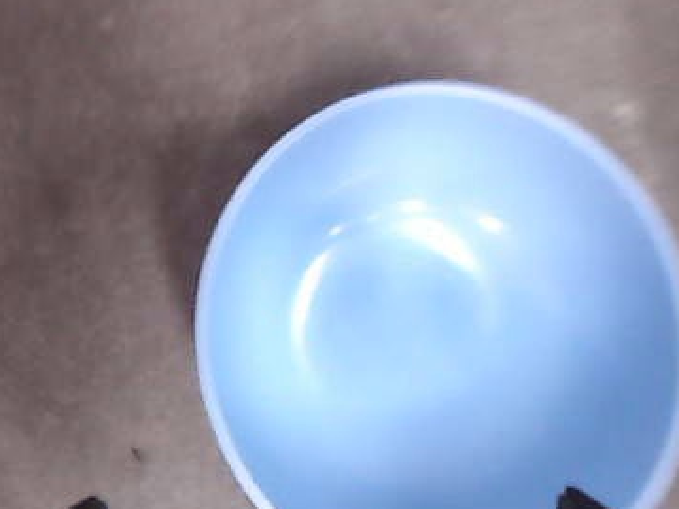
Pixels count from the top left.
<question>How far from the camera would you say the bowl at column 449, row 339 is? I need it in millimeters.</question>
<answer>273</answer>
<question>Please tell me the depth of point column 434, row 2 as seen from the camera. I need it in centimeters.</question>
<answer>30.2</answer>
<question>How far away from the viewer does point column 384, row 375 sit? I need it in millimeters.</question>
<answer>268</answer>
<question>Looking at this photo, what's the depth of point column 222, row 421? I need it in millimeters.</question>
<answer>209</answer>
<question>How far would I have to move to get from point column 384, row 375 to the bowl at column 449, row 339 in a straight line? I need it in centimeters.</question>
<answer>2.4</answer>
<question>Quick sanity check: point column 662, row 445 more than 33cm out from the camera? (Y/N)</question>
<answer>N</answer>
